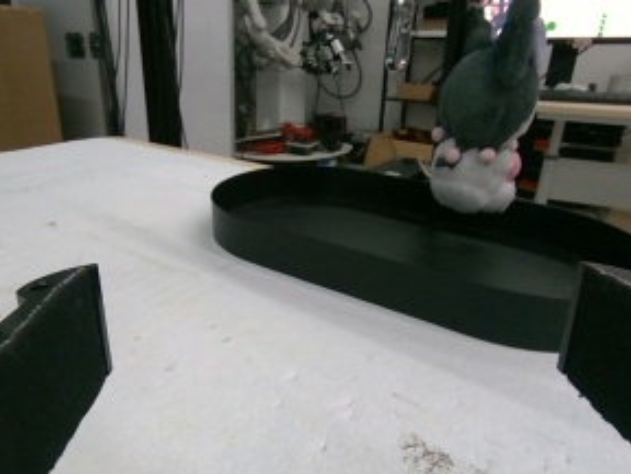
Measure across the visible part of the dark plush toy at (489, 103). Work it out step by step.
Real span ≈ 5.6 cm
Edges: (441, 92), (532, 113)
Span in pixels = sqrt((532 - 441)^2 + (113 - 92)^2) = 93 px
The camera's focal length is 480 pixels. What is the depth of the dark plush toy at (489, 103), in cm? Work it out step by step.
Distance from the camera = focal length * real span / span in pixels = 480 * 5.6 / 93 = 28.9 cm
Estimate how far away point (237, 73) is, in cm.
310.9
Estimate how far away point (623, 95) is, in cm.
128.7
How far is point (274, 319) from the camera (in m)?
0.25
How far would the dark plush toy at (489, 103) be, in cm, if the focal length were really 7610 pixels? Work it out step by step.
Distance from the camera = focal length * real span / span in pixels = 7610 * 5.6 / 93 = 458.2 cm
